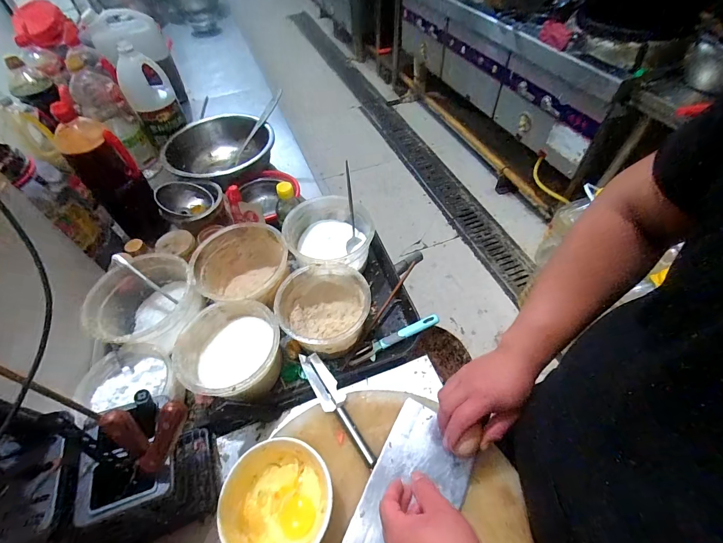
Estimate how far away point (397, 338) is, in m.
0.57
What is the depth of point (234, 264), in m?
0.59
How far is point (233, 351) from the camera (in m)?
0.50
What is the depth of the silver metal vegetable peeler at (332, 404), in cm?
52.0
